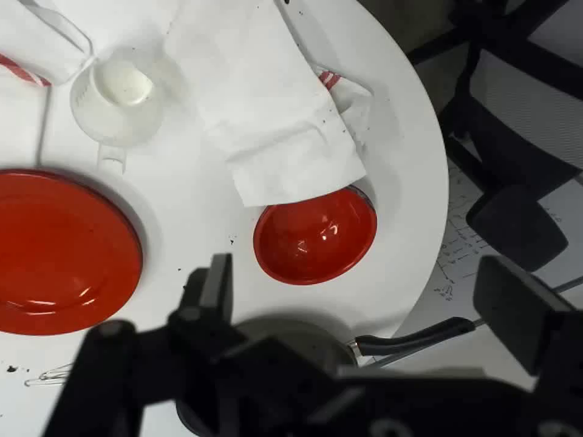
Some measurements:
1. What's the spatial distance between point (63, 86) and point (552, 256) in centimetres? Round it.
About 80 centimeters
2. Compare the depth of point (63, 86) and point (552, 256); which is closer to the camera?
Point (63, 86)
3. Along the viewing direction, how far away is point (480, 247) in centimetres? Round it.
About 123 centimeters
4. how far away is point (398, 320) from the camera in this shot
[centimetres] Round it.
About 80 centimeters
